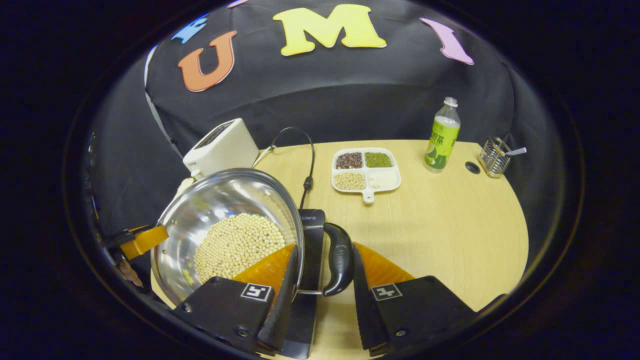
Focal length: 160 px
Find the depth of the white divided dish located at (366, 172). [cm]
Depth: 36.1 cm.

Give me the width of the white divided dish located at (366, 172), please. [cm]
I'd say 16.4 cm.

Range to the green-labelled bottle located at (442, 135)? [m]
Close to 0.261 m.

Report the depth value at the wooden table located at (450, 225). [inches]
The camera is 9.3 in from the wooden table located at (450, 225).

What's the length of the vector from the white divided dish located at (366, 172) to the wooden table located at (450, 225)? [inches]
My estimate is 9.2 in.

